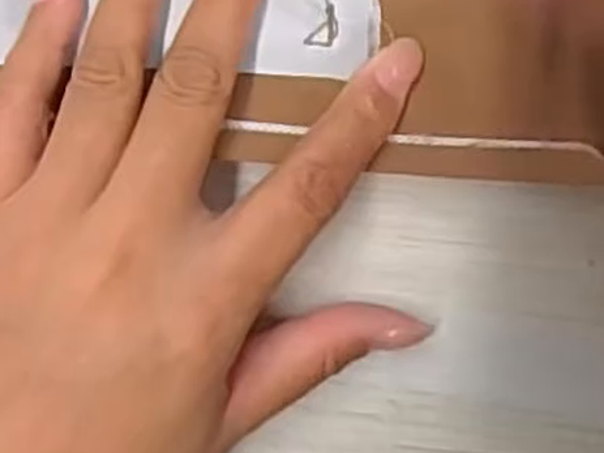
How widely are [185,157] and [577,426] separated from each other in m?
0.131

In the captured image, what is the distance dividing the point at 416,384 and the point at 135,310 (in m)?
0.092

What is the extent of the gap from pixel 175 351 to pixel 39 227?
42 mm

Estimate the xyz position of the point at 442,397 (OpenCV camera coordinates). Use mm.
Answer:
(37, 46, 267)

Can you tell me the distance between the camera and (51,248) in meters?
0.208

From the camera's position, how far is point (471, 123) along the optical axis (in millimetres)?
243

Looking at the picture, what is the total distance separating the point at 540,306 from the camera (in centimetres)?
26.8

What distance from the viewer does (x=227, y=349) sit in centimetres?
21.7

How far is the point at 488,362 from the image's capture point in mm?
268

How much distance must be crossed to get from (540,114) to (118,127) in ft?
0.339

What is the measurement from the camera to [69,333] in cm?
20.7

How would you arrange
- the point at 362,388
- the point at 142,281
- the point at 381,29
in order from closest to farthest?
the point at 142,281 < the point at 381,29 < the point at 362,388

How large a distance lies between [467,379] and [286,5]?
11.2cm

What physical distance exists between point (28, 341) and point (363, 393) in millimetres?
98

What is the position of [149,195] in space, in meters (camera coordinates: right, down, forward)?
(-0.035, -0.007, 0.213)

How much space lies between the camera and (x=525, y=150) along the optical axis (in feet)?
0.792

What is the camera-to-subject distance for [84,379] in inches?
8.22

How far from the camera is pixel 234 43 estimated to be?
224mm

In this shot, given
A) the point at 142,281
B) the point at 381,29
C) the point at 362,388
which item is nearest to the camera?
the point at 142,281

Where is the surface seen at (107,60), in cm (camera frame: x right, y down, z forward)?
(-4.6, -3.9, 21.7)

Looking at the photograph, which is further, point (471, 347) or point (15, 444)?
point (471, 347)

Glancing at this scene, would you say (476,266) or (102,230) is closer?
(102,230)

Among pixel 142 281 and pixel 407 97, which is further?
pixel 407 97
